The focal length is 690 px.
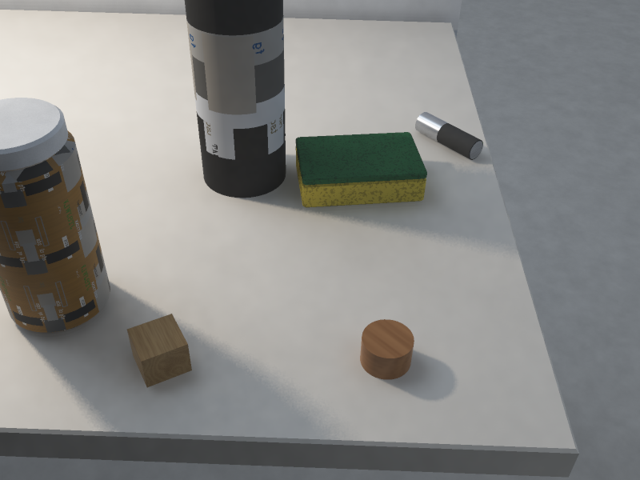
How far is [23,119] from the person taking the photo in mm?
414

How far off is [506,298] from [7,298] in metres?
0.355

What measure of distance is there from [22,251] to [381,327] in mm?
235

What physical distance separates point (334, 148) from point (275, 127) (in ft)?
0.207

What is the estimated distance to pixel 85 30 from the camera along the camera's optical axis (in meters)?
0.884

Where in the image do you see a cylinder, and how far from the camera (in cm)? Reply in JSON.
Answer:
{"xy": [386, 349], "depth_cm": 44.9}

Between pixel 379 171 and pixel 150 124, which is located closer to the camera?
pixel 379 171

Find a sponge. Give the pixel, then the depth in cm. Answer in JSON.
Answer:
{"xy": [359, 170], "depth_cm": 59.3}

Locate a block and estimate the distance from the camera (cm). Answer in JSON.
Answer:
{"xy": [159, 350], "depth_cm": 43.9}

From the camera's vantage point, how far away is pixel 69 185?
0.424 meters

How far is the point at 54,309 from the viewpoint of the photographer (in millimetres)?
463

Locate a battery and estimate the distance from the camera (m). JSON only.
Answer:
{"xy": [449, 135], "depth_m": 0.666}

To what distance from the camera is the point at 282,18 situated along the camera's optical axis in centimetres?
53.8

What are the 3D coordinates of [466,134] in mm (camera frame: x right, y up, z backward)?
(140, 101, -660)

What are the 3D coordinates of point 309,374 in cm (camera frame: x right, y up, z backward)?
(-0.7, -8.9, -45.9)

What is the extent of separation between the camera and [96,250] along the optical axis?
472 mm

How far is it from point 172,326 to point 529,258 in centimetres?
147.3

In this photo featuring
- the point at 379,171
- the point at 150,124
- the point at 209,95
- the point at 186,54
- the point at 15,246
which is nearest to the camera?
the point at 15,246

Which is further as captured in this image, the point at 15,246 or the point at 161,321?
the point at 161,321

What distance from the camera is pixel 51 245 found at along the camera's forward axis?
433 mm

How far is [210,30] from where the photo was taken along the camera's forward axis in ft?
1.690
